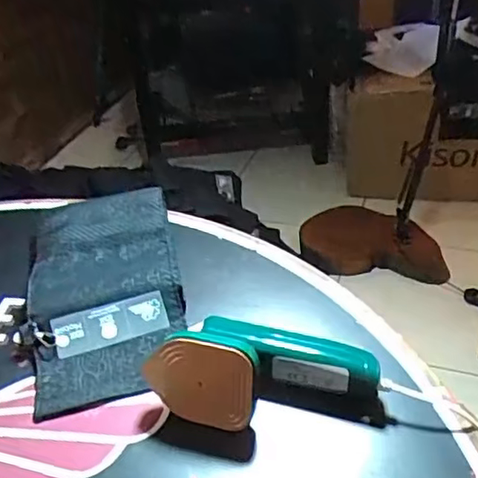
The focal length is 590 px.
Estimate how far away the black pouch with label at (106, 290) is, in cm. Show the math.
Edges: (104, 196), (104, 402)
True span ~ 21.3 cm
Apparent span = 402 - 196 = 206 px
Depth = focal length * true span / apparent span = 590 * 21.3 / 206 = 61.0 cm
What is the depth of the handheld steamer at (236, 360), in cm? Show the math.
Edges: (153, 353), (377, 396)
True span ~ 19.0 cm
Apparent span = sqrt((377 - 153)**2 + (396 - 353)**2) = 228 px
Depth = focal length * true span / apparent span = 590 * 19.0 / 228 = 49.2 cm
